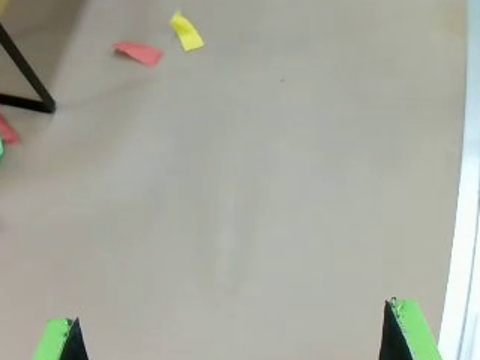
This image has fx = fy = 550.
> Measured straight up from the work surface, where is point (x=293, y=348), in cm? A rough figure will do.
about 0 centimetres
